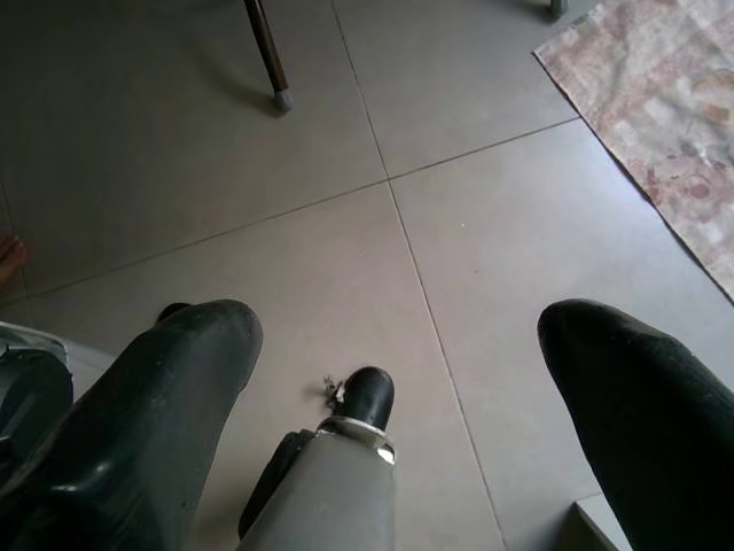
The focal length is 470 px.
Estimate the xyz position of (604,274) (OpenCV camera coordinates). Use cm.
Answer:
(33.4, 0.3, 64.8)

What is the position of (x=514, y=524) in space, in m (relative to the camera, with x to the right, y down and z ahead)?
(0.199, 0.342, 0.627)

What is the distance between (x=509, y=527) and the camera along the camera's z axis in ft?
2.059

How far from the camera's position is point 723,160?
2.131 feet

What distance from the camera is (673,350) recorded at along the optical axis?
2.77 inches

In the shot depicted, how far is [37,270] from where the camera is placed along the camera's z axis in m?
0.752

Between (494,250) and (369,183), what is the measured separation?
0.686 ft

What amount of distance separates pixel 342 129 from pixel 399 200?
0.142 metres

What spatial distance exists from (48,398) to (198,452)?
12.46 inches

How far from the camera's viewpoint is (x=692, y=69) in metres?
0.666

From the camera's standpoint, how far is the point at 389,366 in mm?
663

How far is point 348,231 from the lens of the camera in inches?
27.06

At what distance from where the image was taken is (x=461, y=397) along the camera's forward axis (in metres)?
0.649

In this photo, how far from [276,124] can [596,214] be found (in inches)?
19.47

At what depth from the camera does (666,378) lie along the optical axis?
66mm

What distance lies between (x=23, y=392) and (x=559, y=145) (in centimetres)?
68.0

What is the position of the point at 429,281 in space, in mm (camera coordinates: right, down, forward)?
(89, 13, 670)

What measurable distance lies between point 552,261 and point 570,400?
60.7 centimetres
